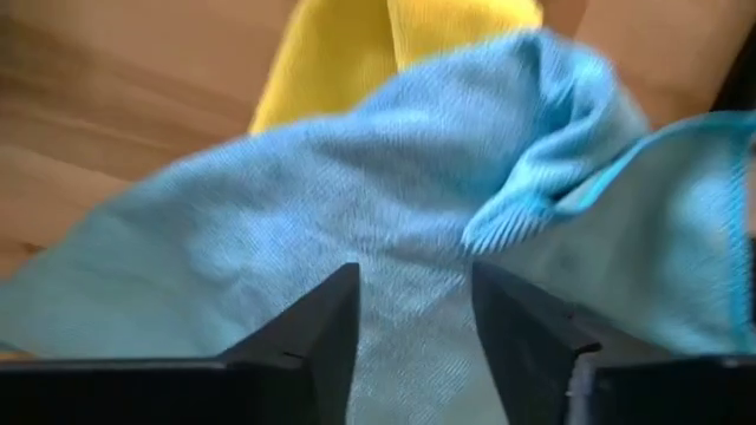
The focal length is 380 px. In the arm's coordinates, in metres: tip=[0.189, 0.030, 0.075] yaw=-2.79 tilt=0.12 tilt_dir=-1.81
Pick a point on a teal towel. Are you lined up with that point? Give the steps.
Teal towel: pixel (356, 213)
Going straight down, the gripper lands at: (410, 246)
Offset right in the picture ≈ -0.018 m
Offset up in the picture ≈ 0.011 m
Picture right, in the arm's axes = (cos(yaw), sin(yaw)) = (cos(-2.79), sin(-2.79)) = (-0.939, -0.344)
Picture up, in the arm's axes = (-sin(yaw), cos(yaw)) = (0.344, -0.939)
Move = offset right × picture right + offset up × picture up = -0.018 × (-0.939, -0.344) + 0.011 × (0.344, -0.939) = (0.021, -0.004) m
Target = tip + move = (0.189, 0.030) + (0.021, -0.004) = (0.210, 0.026) m
Distance to move = √(0.021² + (-0.004)²) = 0.021 m
Lined up (within 0.02 m)? 0.021 ≥ 0.02, so no
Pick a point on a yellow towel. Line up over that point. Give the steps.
Yellow towel: pixel (356, 54)
Going straight down, the gripper lands at: (410, 246)
Offset right in the picture ≈ -0.018 m
Offset up in the picture ≈ 0.070 m
Picture right, in the arm's axes = (cos(yaw), sin(yaw)) = (cos(-2.79), sin(-2.79)) = (-0.939, -0.344)
Picture up, in the arm's axes = (-sin(yaw), cos(yaw)) = (0.344, -0.939)
Move = offset right × picture right + offset up × picture up = -0.018 × (-0.939, -0.344) + 0.070 × (0.344, -0.939) = (0.041, -0.060) m
Target = tip + move = (0.189, 0.030) + (0.041, -0.060) = (0.230, -0.030) m
Distance to move = √(0.041² + (-0.060)²) = 0.073 m
Lined up already (within 0.02 m)? 0.073 ≥ 0.02, so no
